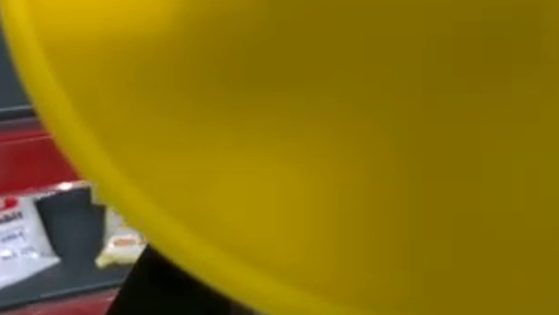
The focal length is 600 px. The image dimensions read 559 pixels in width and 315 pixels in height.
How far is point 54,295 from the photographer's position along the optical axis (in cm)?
67.8

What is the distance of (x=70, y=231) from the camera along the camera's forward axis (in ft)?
2.305

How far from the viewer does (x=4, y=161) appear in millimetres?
307

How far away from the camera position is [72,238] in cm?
70.0

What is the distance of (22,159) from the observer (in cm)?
30.9

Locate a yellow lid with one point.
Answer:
[462, 58]

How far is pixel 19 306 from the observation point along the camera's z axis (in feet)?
2.216
